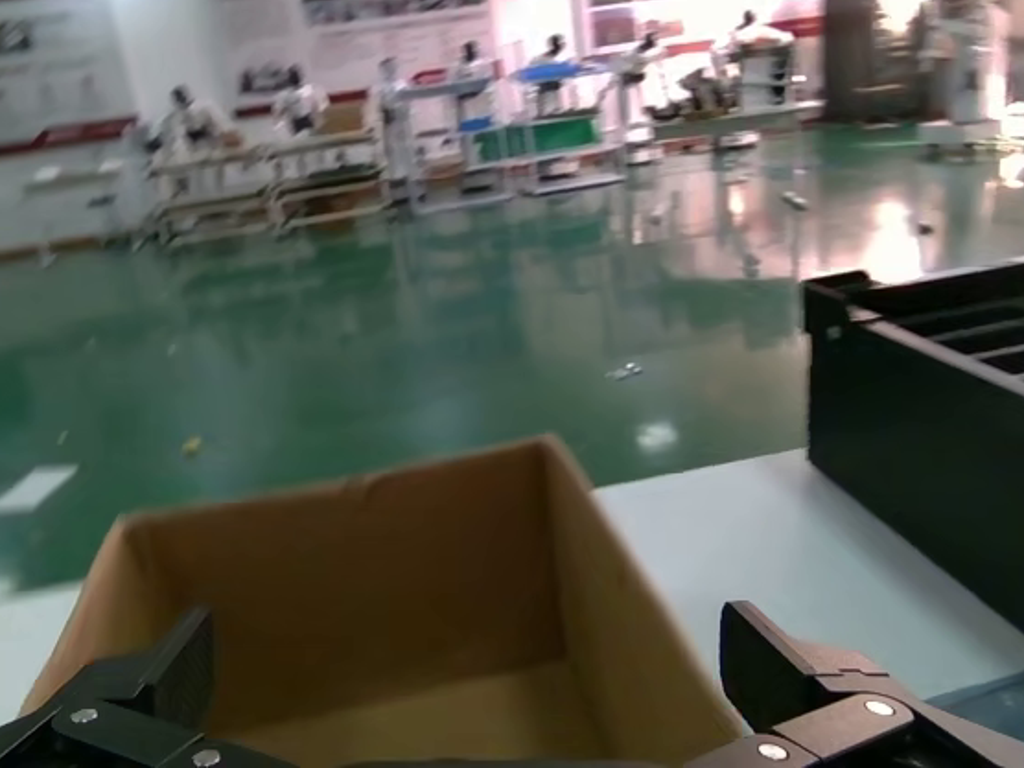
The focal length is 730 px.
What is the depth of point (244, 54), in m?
6.919
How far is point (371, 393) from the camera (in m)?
3.252
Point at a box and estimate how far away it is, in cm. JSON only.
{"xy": [444, 610], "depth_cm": 42.8}
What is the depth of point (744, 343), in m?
3.139
